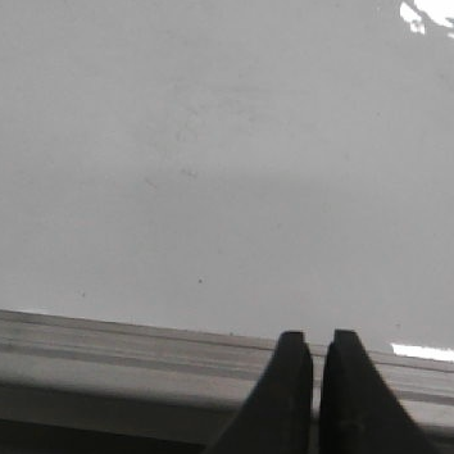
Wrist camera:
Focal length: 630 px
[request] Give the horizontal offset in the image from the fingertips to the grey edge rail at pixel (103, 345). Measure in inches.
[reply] 2.4 in left
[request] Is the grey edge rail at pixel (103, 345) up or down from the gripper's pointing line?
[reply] down
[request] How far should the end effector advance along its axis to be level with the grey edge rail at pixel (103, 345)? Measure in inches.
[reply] 2.3 in
